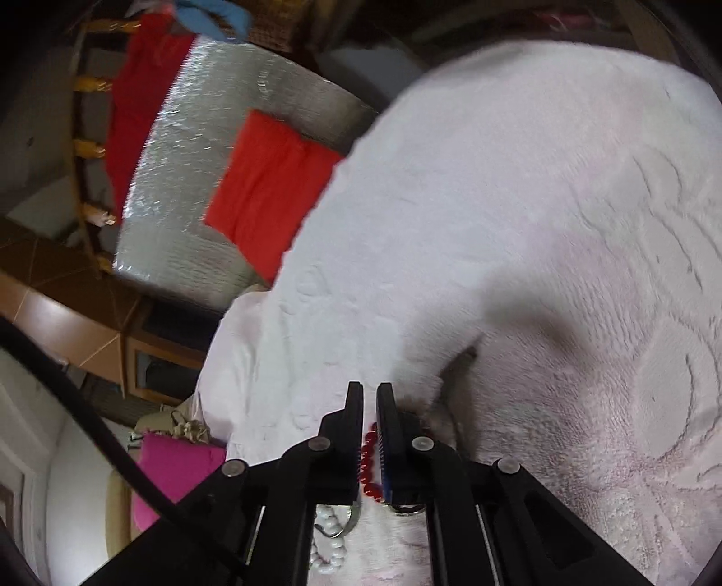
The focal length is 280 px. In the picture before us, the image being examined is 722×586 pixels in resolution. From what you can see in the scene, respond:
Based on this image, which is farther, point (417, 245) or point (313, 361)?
point (313, 361)

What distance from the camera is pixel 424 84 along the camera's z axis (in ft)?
1.043

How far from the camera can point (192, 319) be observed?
40.14 inches

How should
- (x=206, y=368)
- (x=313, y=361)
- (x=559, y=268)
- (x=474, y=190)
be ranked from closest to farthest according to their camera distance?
(x=559, y=268) < (x=474, y=190) < (x=313, y=361) < (x=206, y=368)

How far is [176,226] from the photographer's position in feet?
2.585

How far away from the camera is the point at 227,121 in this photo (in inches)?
24.19

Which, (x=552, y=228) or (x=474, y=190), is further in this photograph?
(x=474, y=190)

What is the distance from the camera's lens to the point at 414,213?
226mm

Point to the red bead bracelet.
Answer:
(368,464)

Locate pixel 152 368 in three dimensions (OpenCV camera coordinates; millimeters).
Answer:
(-906, 219, 906)

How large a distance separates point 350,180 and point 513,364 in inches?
15.67

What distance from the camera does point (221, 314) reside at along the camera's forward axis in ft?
3.653

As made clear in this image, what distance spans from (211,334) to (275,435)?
91.6 cm

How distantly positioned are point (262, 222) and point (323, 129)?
0.362 metres

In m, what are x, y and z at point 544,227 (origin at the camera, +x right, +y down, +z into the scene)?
(0.099, -0.050, 0.125)

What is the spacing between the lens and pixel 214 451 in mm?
617

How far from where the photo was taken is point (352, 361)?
0.746 ft

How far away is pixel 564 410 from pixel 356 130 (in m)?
0.909
